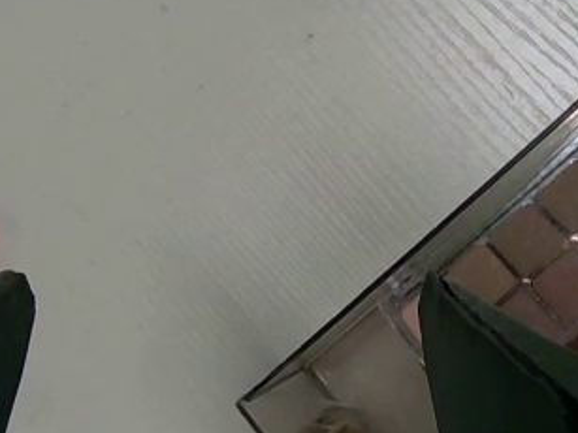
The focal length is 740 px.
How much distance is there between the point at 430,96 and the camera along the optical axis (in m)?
0.291

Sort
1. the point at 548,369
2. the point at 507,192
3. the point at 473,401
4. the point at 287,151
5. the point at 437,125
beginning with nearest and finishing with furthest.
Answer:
the point at 548,369 → the point at 473,401 → the point at 507,192 → the point at 437,125 → the point at 287,151

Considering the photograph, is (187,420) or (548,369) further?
(187,420)

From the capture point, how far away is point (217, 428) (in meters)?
0.323

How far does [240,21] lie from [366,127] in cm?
7.3

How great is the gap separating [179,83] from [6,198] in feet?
0.356

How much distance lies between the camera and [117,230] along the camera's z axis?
0.338 meters

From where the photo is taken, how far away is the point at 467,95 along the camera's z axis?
0.286m

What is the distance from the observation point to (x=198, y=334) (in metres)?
0.325

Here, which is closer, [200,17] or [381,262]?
[381,262]

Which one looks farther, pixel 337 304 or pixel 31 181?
pixel 31 181

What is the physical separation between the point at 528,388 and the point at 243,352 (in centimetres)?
23.2

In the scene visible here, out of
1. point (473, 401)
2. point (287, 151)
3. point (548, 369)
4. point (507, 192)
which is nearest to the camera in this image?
point (548, 369)

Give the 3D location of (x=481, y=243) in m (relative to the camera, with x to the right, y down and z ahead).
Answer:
(0.066, 0.009, 0.258)

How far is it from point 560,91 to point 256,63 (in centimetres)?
12.2

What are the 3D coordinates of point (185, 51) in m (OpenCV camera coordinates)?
(-0.046, -0.073, 0.325)

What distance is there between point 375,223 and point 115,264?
0.123 metres

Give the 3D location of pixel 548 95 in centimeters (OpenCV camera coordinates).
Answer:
(9.6, -4.5, 27.7)

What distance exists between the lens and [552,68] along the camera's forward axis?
27.6 cm

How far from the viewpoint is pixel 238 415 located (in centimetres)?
32.0

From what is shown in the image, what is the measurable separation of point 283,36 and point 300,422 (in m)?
0.156

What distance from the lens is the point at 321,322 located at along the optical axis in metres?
0.307

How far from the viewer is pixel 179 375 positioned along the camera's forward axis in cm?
32.9
